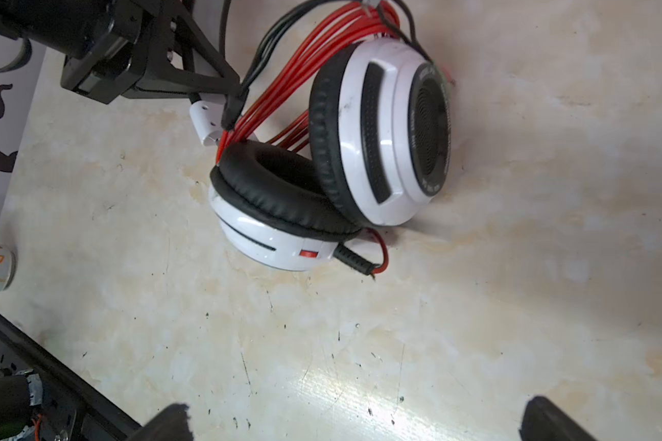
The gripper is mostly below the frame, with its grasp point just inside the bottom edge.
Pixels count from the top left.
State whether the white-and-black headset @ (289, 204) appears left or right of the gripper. left
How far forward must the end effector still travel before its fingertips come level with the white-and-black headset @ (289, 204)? 102 mm
